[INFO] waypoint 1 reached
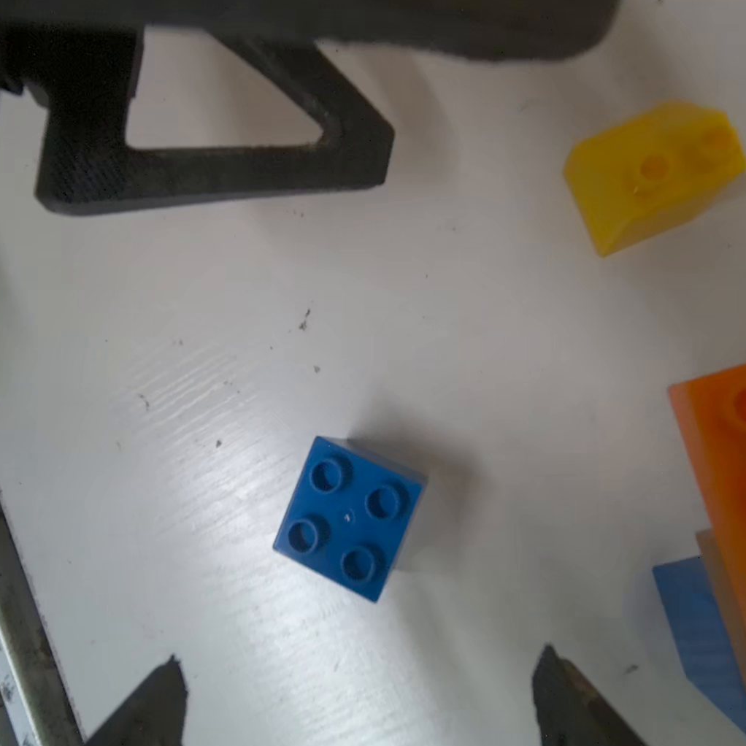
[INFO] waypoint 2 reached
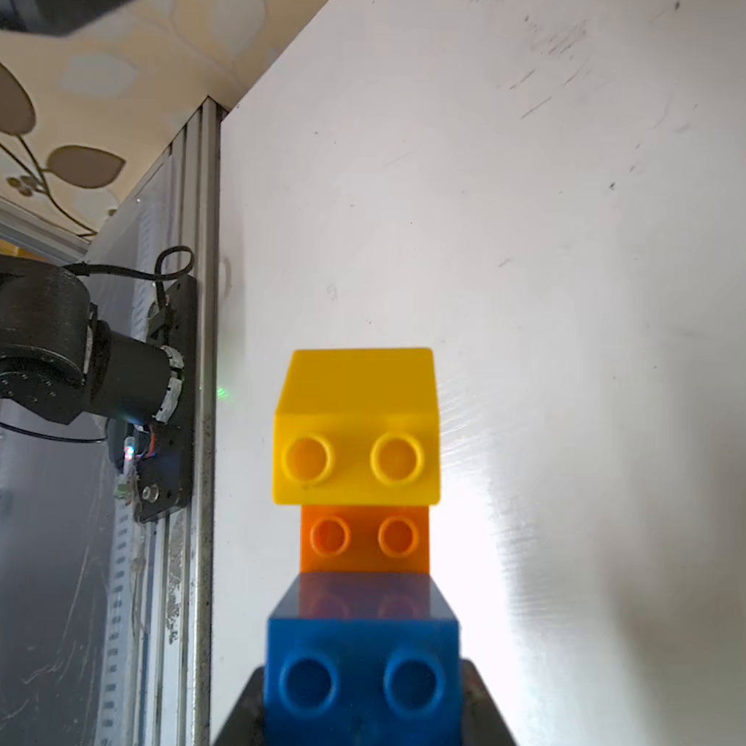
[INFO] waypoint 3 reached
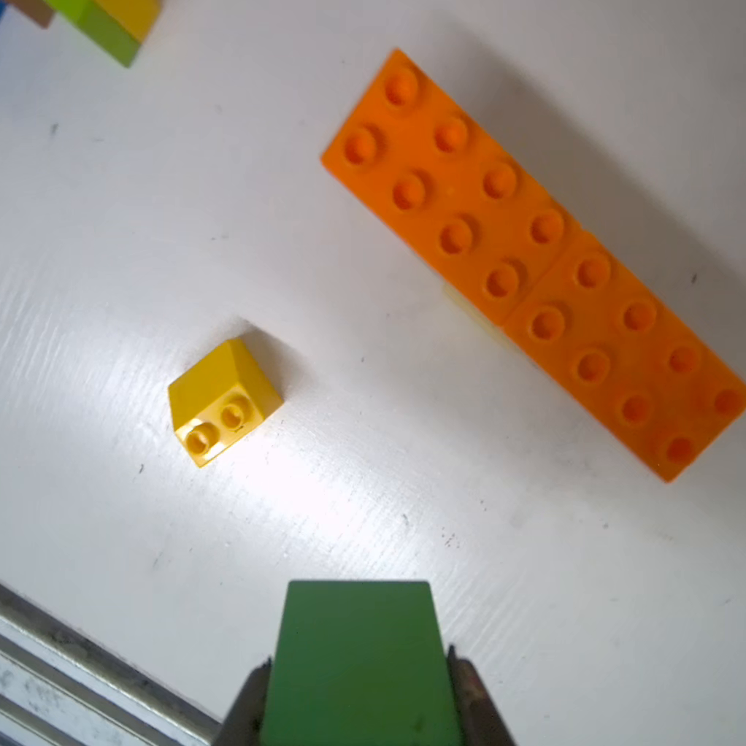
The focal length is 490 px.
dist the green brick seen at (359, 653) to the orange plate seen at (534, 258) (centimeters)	10.1
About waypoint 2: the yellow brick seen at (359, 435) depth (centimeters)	9.5
